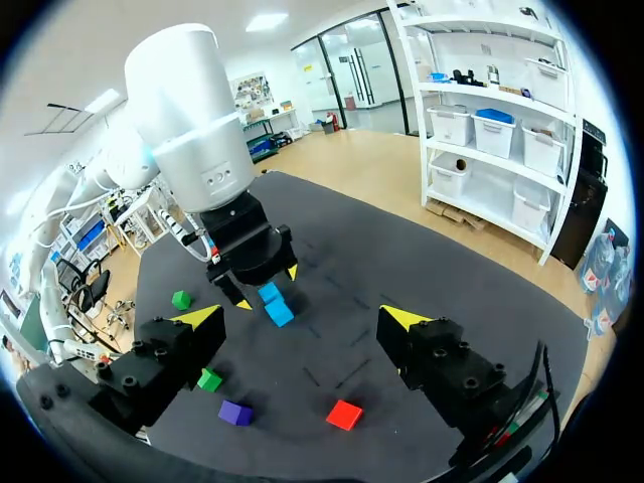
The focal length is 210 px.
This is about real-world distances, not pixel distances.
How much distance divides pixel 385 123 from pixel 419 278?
12.738ft

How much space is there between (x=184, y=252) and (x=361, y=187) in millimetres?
1854

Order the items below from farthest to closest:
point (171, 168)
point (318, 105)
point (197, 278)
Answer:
point (318, 105)
point (197, 278)
point (171, 168)

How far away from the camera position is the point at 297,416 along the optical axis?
0.197m

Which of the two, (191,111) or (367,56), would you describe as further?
(367,56)

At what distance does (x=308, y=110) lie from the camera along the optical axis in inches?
169.14

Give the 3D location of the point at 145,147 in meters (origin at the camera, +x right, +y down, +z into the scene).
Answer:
(-0.177, -0.094, 0.167)

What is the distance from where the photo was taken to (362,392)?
0.205 metres

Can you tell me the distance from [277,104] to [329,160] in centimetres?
218.0

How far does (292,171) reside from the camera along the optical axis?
116.03 inches

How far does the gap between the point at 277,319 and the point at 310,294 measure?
0.076 meters

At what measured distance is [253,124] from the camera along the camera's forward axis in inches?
148.81

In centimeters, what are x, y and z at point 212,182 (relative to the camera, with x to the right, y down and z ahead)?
(-8.6, -4.7, 17.6)

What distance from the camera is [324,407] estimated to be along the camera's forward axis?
20.2cm

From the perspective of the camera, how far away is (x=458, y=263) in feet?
0.998

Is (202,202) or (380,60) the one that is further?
(380,60)

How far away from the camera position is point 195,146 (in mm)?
152

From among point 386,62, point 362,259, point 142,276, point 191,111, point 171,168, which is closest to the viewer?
point 191,111

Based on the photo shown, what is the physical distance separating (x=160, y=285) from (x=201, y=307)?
0.711 ft

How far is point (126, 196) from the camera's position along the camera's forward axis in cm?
217.3

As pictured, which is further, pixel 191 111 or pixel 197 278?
pixel 197 278

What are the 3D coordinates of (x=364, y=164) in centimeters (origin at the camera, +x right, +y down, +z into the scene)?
(70.6, -86.8, 249.0)

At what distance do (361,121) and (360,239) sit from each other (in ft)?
13.606
